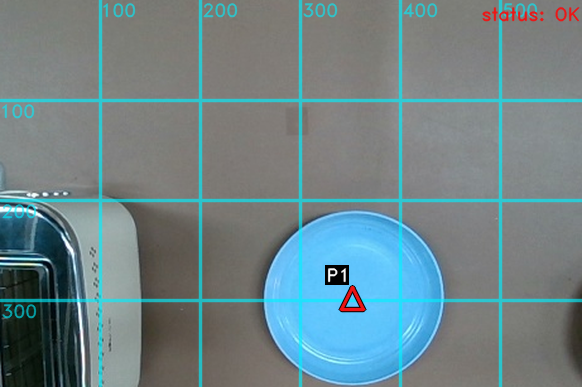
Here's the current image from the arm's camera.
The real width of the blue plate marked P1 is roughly 19.9 cm.
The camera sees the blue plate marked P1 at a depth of 55.5 cm.
